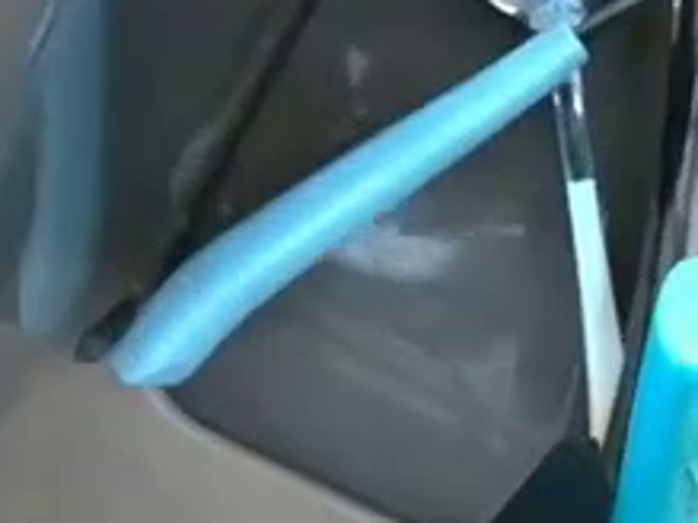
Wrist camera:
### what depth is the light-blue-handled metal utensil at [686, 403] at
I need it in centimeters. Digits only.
7.2

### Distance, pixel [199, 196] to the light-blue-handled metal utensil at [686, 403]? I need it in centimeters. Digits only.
12.4

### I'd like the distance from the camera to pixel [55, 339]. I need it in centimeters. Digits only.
19.3

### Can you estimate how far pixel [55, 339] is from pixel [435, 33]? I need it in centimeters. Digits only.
8.5

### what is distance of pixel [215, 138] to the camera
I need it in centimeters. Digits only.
18.0

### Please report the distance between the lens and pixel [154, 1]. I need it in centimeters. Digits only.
17.5

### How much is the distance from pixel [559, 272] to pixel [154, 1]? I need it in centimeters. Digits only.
7.9

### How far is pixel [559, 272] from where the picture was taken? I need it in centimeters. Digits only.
17.9

